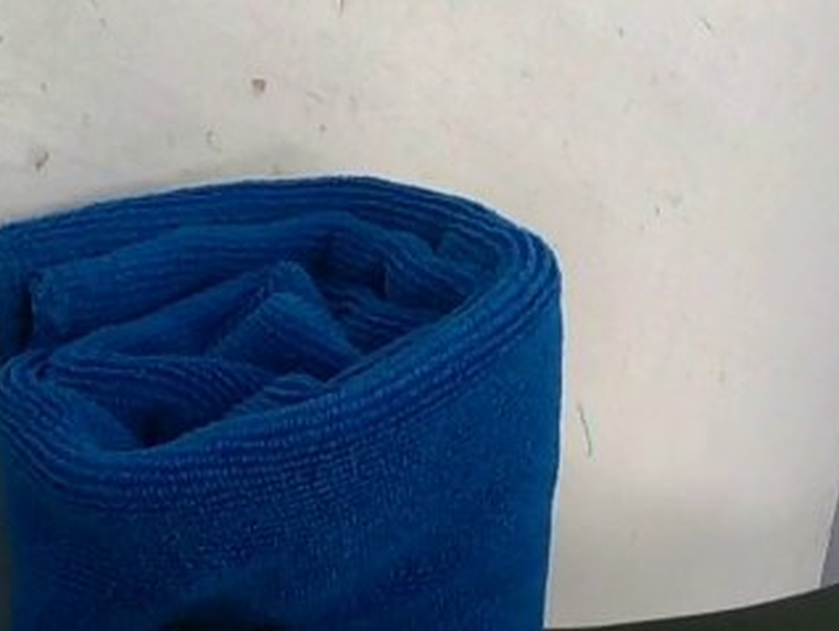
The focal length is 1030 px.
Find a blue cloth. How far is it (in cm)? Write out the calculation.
Position in the image: (278, 394)
Opposite edges: (3, 475), (547, 521)
Apparent size = √((547 − 3)² + (521 − 475)²) = 546 px
Actual size ≈ 7.9 cm
Distance = focal length × actual size ÷ apparent size = 1030 × 7.9 ÷ 546 = 14.9 cm
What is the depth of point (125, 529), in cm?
12.6
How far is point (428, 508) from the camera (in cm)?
14.0
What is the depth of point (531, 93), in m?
0.257
